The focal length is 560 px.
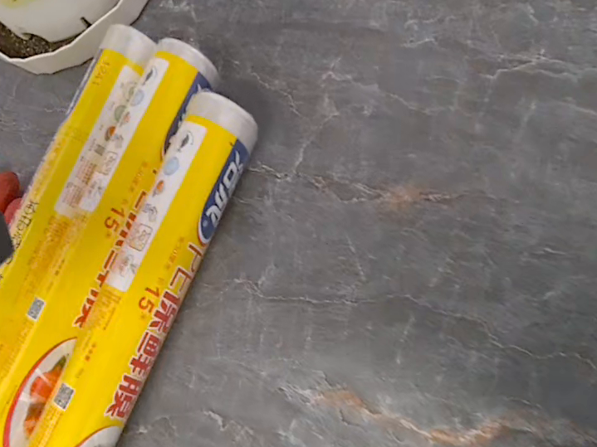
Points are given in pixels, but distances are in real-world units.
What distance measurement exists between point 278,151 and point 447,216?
99mm

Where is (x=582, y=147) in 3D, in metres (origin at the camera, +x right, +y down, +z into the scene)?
(0.130, -0.030, 0.276)

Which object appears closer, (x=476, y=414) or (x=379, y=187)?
(x=476, y=414)

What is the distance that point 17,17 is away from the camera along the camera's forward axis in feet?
1.235

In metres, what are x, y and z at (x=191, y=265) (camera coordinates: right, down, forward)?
(-0.056, 0.022, 0.285)

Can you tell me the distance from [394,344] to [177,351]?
115mm

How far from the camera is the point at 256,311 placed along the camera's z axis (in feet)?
0.943

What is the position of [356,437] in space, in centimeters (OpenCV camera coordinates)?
(2.7, 9.3, 24.9)

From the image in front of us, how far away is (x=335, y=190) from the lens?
0.993 ft

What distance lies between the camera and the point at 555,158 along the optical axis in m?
0.277

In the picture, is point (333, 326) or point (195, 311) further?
point (195, 311)

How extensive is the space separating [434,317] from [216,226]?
120 mm

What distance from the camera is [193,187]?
0.282m

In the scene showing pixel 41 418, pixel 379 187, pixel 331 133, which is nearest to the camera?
pixel 41 418

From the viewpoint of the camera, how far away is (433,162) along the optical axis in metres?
0.293

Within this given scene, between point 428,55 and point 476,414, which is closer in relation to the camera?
point 476,414

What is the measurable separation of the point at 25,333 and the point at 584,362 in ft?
0.860

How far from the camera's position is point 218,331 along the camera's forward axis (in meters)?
0.289

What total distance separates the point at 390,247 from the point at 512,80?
0.324ft

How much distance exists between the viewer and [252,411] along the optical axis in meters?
0.267

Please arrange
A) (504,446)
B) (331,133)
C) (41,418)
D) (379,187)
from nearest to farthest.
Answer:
(504,446) < (41,418) < (379,187) < (331,133)

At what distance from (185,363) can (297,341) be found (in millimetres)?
62

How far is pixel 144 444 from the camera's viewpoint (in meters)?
0.275
